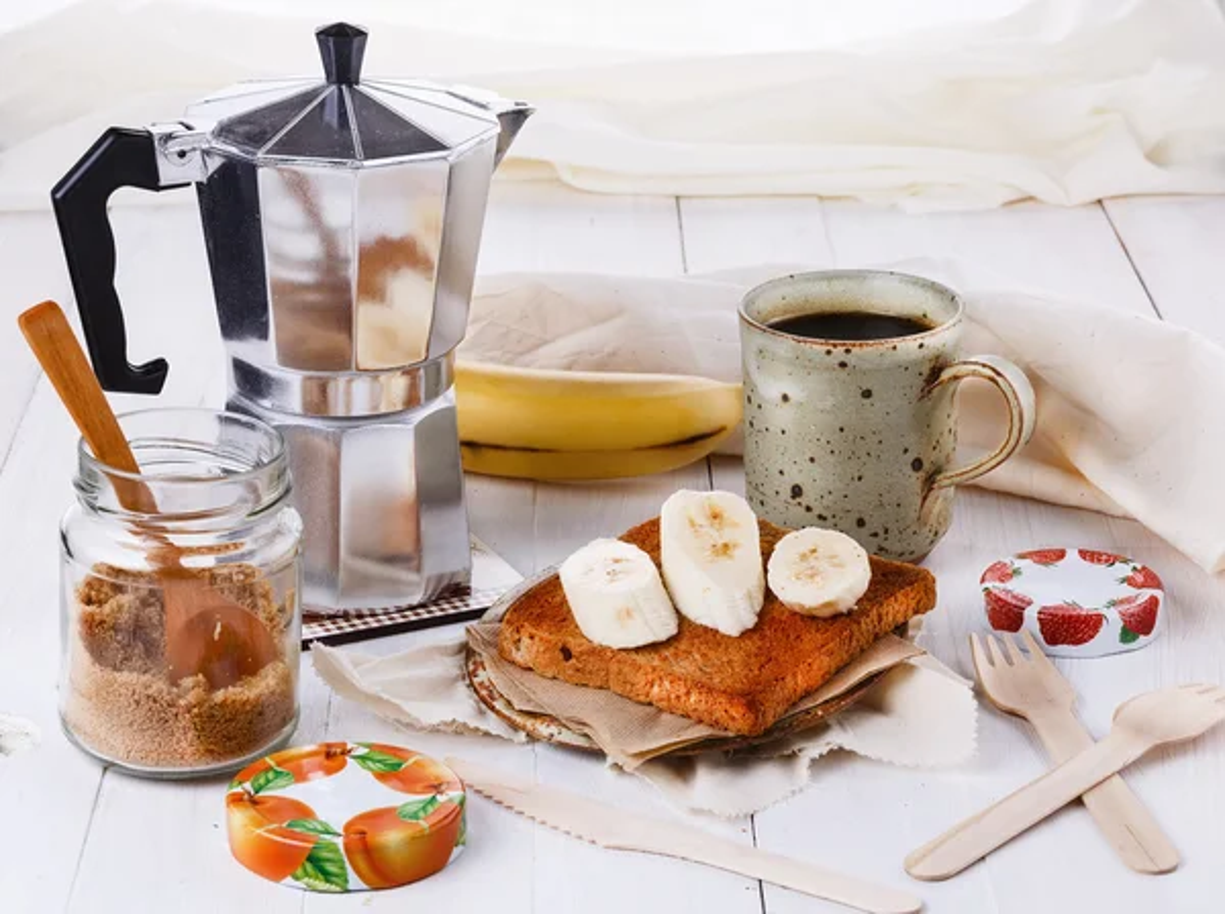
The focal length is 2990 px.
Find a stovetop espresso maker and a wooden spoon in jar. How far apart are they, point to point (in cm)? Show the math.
Stovetop espresso maker: pixel (325, 296), depth ≈ 103.1 cm
Wooden spoon in jar: pixel (184, 592), depth ≈ 96.5 cm
Gap across the image ≈ 10.7 cm
Depth gap = 103.1 - 96.5 = 6.6 cm
Distance = √(gap across the image² + depth gap²) = √(10.7² + 6.6²) = 12.6 cm
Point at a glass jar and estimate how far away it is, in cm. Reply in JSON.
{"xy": [174, 590], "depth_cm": 96.5}
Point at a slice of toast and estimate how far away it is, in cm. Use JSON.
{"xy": [711, 653], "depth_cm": 99.4}
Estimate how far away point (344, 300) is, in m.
1.032
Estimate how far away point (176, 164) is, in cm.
101.8
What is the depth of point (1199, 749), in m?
1.003
